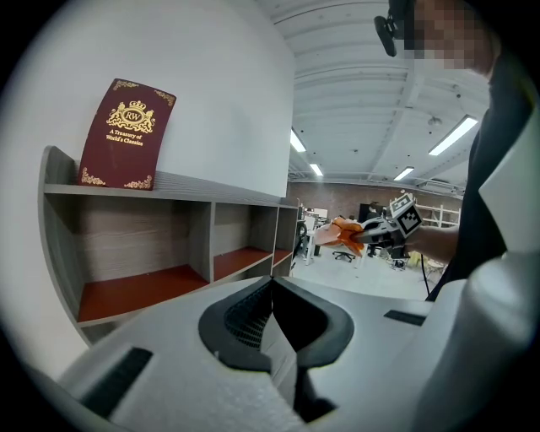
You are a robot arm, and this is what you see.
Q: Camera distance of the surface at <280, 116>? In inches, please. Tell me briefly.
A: The estimated depth of the surface at <280, 116> from the camera is 28.1 in.
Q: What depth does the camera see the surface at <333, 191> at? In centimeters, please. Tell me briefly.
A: Looking through the camera, the surface at <333, 191> is about 474.8 cm away.
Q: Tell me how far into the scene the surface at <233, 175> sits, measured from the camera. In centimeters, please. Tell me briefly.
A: Seen from the camera, the surface at <233, 175> lies at a depth of 47.1 cm.
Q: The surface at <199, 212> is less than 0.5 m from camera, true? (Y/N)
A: Y
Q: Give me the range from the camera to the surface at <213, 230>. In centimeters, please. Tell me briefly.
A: Relative to the camera, the surface at <213, 230> sits at a depth of 28.2 cm.
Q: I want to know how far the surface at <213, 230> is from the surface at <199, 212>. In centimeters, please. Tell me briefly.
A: Measured point to point, the surface at <213, 230> and the surface at <199, 212> are 6.5 cm apart.
